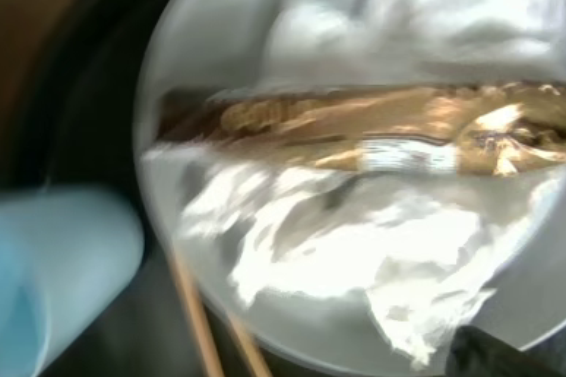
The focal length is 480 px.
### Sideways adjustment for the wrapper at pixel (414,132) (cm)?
6.4 cm to the right to line up with the wrapper at pixel (414,132).

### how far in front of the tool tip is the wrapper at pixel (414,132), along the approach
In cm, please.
Something like 7.6 cm.

